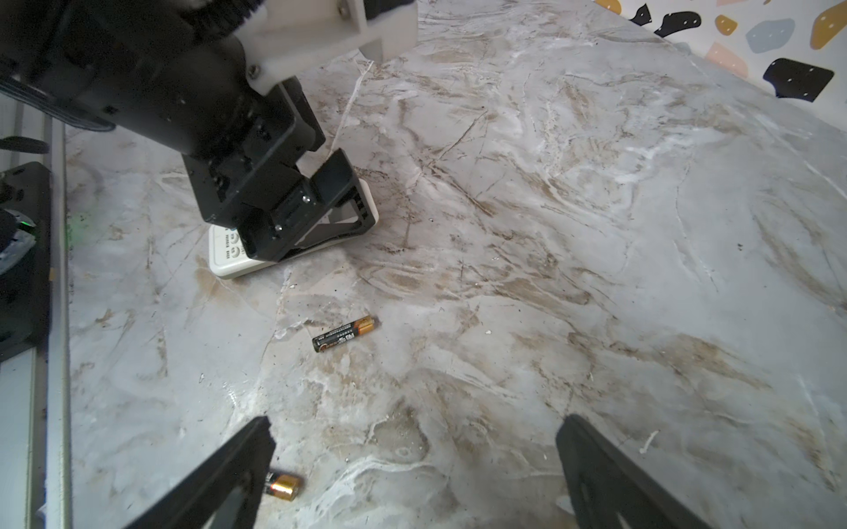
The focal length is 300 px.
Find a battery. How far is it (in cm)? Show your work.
Pixel: (363, 325)
Opposite edges: (313, 346), (374, 321)
Span in the image = sqrt((374 - 313)^2 + (346 - 321)^2) = 66 px
Physical span: about 4.5 cm
Depth = focal length * physical span / span in the image = 300 * 4.5 / 66 = 20.5 cm
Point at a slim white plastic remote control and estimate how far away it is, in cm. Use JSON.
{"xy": [230, 263], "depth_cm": 22.5}
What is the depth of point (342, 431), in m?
0.188
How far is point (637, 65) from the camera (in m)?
0.371
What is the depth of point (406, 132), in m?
0.320
